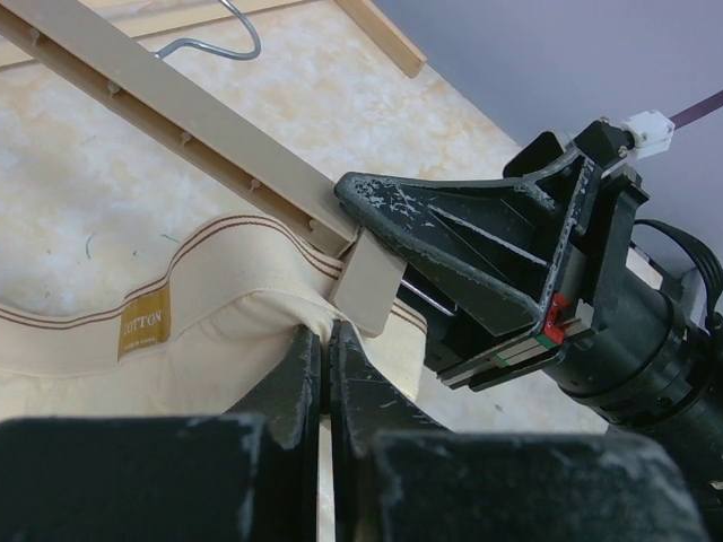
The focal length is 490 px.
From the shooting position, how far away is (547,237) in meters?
0.189

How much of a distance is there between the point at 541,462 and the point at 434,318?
0.161 meters

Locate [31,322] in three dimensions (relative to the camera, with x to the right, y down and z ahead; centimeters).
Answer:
(-18.2, 2.8, 25.5)

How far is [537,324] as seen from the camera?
0.164 meters

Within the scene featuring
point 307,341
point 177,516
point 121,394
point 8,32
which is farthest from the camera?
point 121,394

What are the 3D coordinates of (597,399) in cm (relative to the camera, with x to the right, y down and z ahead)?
(9.7, 5.3, 20.7)

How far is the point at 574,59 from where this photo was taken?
53.5cm

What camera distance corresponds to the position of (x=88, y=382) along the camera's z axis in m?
0.244

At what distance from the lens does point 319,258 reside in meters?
0.158

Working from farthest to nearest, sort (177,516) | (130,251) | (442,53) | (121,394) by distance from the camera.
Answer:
(442,53) → (130,251) → (121,394) → (177,516)

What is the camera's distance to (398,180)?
6.97 inches

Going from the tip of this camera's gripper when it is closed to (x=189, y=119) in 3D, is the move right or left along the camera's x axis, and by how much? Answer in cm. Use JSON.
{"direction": "left", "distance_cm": 4.6}

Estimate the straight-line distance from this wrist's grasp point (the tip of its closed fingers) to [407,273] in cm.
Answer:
5.0

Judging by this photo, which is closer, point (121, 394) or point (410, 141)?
point (121, 394)

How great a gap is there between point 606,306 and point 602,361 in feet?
0.117

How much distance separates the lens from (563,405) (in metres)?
0.398

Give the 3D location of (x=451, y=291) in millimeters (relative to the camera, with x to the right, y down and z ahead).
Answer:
(30, 7, 170)

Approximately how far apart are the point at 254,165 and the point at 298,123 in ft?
0.925

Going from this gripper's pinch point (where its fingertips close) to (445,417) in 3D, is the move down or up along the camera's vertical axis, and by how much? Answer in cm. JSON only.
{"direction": "down", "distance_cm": 8.4}

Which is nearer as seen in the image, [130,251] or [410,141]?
[130,251]

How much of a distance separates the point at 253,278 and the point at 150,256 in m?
0.202

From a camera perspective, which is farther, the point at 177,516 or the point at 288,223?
the point at 288,223

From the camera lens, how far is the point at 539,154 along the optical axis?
0.266m

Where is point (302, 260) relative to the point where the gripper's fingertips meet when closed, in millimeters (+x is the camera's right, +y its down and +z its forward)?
(-8, -23, 3)

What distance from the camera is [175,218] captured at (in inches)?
13.02

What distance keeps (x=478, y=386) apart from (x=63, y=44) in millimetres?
192

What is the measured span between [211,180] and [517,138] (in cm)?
37.9
